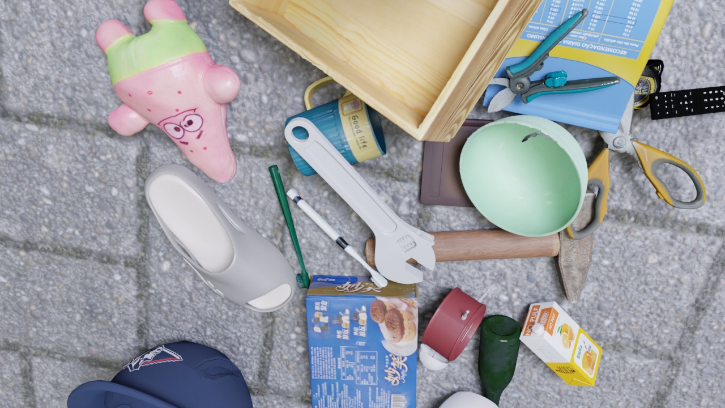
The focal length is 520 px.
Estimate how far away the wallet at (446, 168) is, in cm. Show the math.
Edges: (468, 118), (467, 207)
Actual span across the view ≈ 11.5 cm
Span in pixels = √((468 - 467)² + (207 - 118)²) = 89 px
Depth = focal length · actual span / span in pixels = 520 · 11.5 / 89 = 67.2 cm
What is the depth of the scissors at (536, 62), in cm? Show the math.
Edges: (586, 8), (488, 112)
Actual span across the view ≈ 15.0 cm
Span in pixels = √((586 - 488)² + (112 - 8)²) = 143 px
Depth = focal length · actual span / span in pixels = 520 · 15.0 / 143 = 54.5 cm
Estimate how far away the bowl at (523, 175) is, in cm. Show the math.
Edges: (459, 175), (587, 175)
Actual span across the view ≈ 15.2 cm
Span in pixels = 587 - 459 = 128 px
Depth = focal length · actual span / span in pixels = 520 · 15.2 / 128 = 61.8 cm
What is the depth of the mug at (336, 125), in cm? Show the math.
Edges: (288, 146), (381, 122)
Actual span across the view ≈ 11.9 cm
Span in pixels = √((381 - 288)² + (146 - 122)²) = 96 px
Depth = focal length · actual span / span in pixels = 520 · 11.9 / 96 = 64.5 cm
